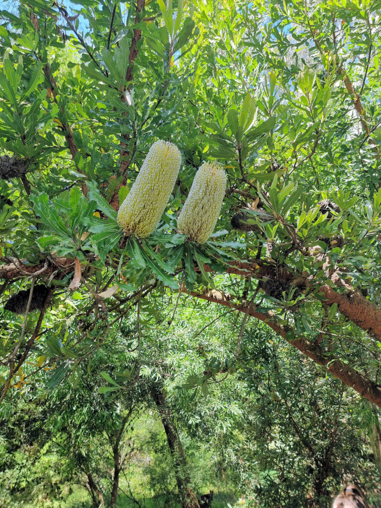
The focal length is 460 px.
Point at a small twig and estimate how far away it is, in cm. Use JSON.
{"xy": [139, 334], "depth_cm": 91.9}
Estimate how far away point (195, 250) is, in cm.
74.5
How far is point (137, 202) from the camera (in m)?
0.652
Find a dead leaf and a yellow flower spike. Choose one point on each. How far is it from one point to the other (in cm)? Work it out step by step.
Dead leaf: pixel (76, 275), depth ≈ 69.4 cm
Yellow flower spike: pixel (150, 190), depth ≈ 65.0 cm
Gap in the image plane ≈ 16.7 cm
Depth gap = 69.4 - 65.0 = 4.4 cm
Total distance = √(gap in the image plane² + depth gap²) = √(16.7² + 4.4²) = 17.3 cm
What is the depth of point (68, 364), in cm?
97.3
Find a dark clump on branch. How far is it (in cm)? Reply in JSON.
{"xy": [23, 298], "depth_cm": 94.0}
